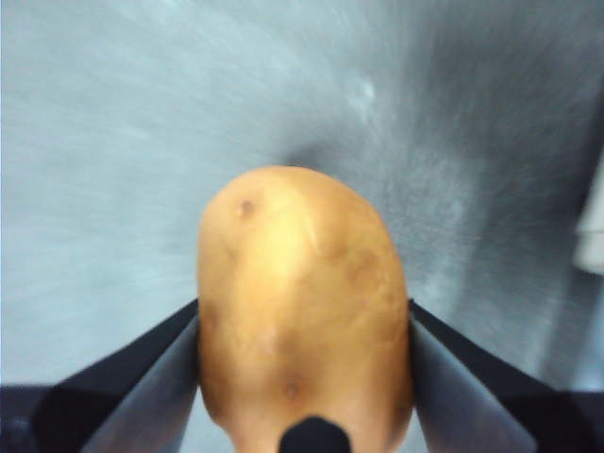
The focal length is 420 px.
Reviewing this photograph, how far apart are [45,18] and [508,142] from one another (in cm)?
20.9

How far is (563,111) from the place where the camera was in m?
0.175

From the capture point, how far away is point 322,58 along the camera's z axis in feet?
0.598

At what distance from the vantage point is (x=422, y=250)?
18.0cm

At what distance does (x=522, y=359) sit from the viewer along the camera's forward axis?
6.99 inches

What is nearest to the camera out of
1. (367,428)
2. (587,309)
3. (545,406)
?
(545,406)

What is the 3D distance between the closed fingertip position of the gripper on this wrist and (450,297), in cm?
7.5

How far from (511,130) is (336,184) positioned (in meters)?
0.105

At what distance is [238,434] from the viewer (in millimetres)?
90

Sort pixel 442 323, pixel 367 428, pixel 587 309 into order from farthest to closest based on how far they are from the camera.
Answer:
pixel 587 309, pixel 442 323, pixel 367 428

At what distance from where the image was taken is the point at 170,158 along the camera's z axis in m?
0.187

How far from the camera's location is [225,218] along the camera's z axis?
102mm

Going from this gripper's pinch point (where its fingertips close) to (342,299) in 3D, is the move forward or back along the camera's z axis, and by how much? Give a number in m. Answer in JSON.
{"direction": "back", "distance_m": 0.041}

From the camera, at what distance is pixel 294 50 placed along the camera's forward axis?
0.601 ft

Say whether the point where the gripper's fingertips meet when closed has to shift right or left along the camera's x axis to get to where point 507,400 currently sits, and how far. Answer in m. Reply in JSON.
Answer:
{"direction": "right", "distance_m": 0.036}

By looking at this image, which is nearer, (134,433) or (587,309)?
(134,433)

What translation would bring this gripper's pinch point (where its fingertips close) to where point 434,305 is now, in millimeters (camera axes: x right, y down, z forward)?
(53, 8, 46)

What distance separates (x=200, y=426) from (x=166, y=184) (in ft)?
0.351

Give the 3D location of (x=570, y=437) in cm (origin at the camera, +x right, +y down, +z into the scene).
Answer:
(3.8, 3.1, 6.2)

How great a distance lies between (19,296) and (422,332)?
0.179 meters

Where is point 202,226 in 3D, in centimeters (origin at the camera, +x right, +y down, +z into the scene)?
(-2.8, 0.1, 11.1)

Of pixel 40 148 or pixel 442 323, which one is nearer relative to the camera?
pixel 442 323

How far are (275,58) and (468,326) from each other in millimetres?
140

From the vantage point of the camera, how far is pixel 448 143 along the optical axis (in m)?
0.179

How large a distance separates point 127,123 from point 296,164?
7.7 cm

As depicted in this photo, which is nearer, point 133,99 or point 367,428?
point 367,428

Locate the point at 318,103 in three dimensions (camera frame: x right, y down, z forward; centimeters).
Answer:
(0.4, -5.2, 18.2)
